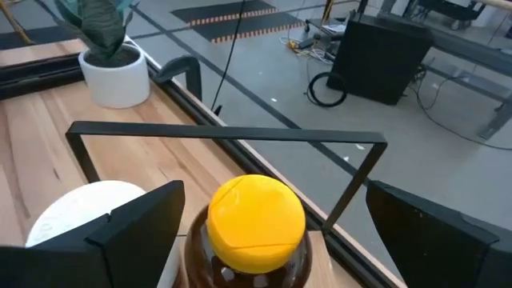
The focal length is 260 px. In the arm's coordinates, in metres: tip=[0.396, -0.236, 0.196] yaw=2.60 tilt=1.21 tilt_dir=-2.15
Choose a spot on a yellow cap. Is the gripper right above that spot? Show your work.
Yellow cap: pixel (256, 220)
Going straight down, the gripper lands at: (273, 213)
Error right in the image ≈ -0.007 m
Error up in the image ≈ -0.003 m
Image right, in the arm's axes = (cos(yaw), sin(yaw)) = (cos(2.60), sin(2.60)) = (-0.857, 0.516)
Image up, in the arm's axes = (-sin(yaw), cos(yaw)) = (-0.516, -0.857)
Move = error right · image right + error up · image up = -0.007 · (-0.857, 0.516) + (-0.003) · (-0.516, -0.857) = (0.008, -0.001) m
New position = tip + move = (0.396, -0.236) + (0.008, -0.001) = (0.404, -0.237) m
Distance to move = √(0.008² + (-0.001)²) = 0.008 m
Lined up (within 0.02 m)? 0.008 < 0.02, so yes
